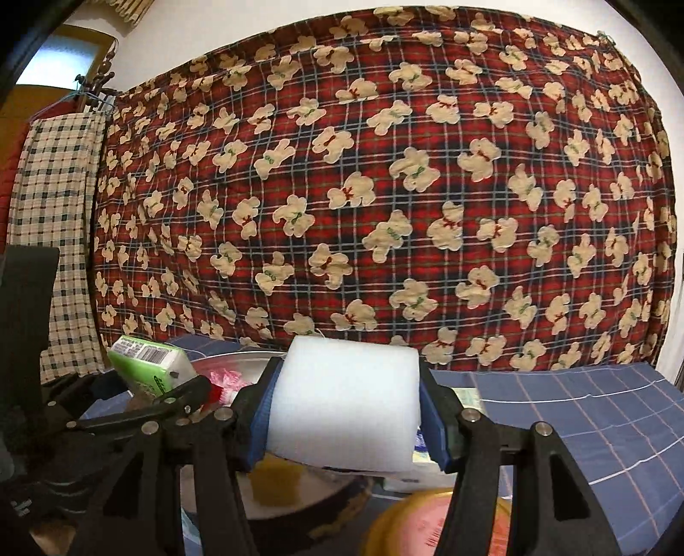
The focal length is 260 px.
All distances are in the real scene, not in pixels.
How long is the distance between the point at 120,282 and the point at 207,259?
0.435 metres

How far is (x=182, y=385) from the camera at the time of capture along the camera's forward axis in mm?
128

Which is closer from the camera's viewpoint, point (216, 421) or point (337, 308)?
point (216, 421)

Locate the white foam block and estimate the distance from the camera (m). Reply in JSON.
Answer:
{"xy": [342, 406], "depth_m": 0.089}

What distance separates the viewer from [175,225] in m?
0.477

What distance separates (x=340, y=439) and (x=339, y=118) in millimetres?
466

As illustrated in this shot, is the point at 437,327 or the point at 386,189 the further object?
the point at 437,327

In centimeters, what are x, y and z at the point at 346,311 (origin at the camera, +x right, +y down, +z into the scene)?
(0.2, 2.7, 44.1)

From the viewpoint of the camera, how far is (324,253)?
42.2 centimetres

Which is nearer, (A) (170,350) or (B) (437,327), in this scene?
(A) (170,350)

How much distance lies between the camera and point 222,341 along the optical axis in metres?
0.529

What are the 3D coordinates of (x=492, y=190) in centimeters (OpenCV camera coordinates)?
(23.4, -16.5, 34.7)

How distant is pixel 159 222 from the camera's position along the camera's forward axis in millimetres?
482

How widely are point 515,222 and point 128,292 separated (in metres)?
0.966

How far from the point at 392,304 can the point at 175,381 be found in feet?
1.141

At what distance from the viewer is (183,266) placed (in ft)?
1.644

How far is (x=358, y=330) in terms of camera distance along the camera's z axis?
0.450 metres

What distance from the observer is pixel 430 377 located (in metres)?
0.097
